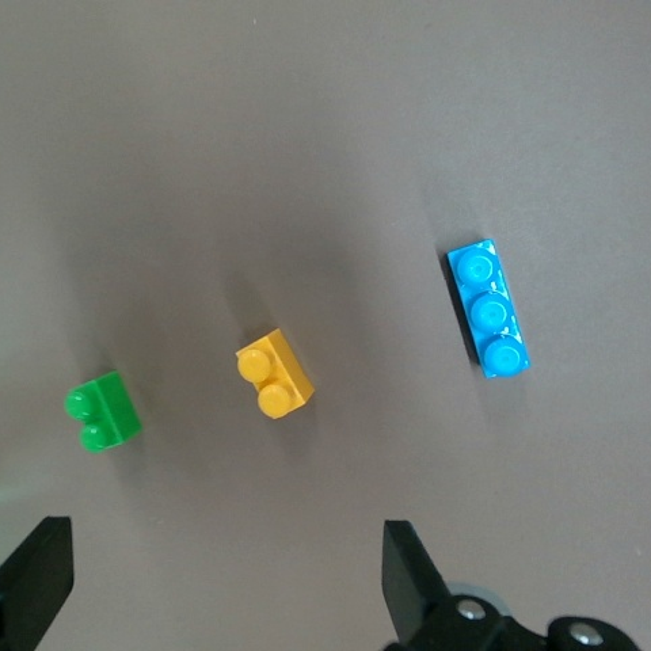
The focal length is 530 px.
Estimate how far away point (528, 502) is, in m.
0.416
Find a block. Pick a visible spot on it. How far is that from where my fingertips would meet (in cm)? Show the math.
Where the fingertips would meet: pixel (230, 530), depth ~ 16.4 cm
Block: pixel (478, 270), depth ~ 34.8 cm
Forward = object depth - fingertip depth = 34.8 - 16.4 = 18.4 cm
Right of the fingertips ~ 15.3 cm
Down from the fingertips ~ -10.3 cm
Total distance = sqrt(forward**2 + right**2 + down**2) = sqrt(18.4**2 + 15.3**2 + (-10.3)**2) = 26.1 cm
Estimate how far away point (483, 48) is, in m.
0.367
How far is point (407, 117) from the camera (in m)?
0.390
